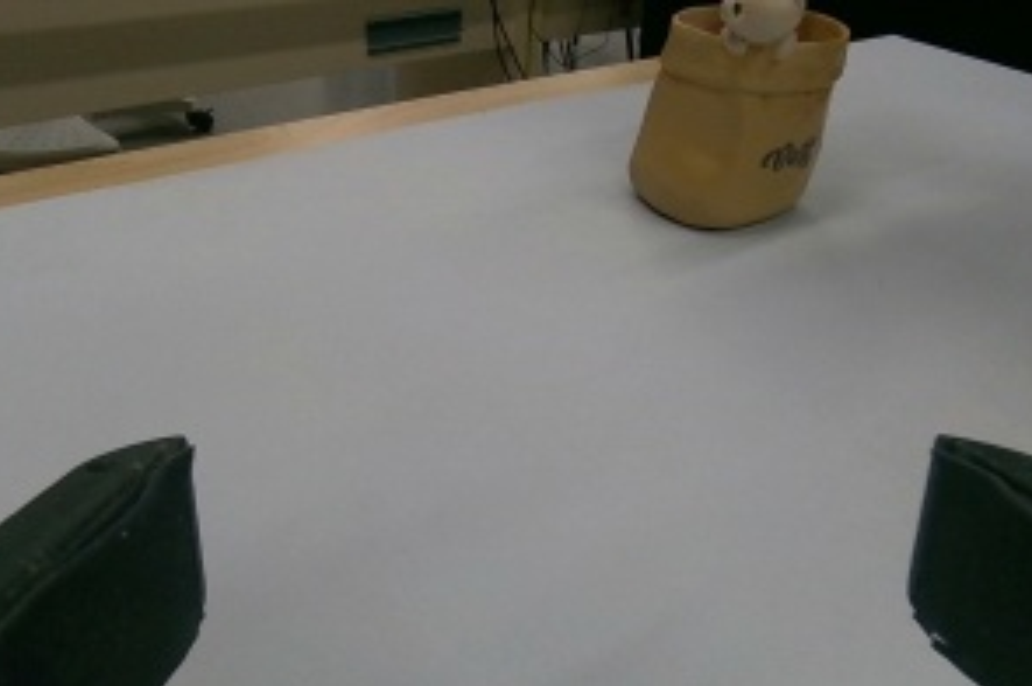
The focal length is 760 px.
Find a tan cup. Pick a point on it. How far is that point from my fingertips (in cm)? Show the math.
Where the fingertips would meet: pixel (538, 470), depth: about 11.4 cm
Tan cup: pixel (736, 106), depth: about 30.6 cm
Ahead = object depth - fingertip depth = 30.6 - 11.4 = 19.2 cm
Right of the fingertips: about 9.7 cm
Down from the fingertips: about -13.5 cm
Total distance = sqrt(ahead^2 + right^2 + down^2) = sqrt(19.2^2 + 9.7^2 + (-13.5)^2) = 25.4 cm
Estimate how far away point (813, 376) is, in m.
0.260
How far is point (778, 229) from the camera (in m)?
0.346
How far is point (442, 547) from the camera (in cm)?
19.9
